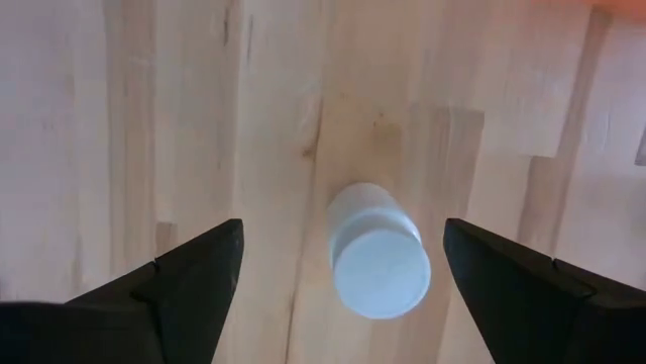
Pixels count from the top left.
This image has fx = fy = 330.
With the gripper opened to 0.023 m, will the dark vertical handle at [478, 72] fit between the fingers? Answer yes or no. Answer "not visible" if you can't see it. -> not visible
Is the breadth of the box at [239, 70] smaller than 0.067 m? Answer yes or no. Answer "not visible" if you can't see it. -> not visible
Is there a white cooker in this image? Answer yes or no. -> no
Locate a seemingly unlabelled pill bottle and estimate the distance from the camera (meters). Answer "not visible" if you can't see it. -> [377, 250], 0.117 m
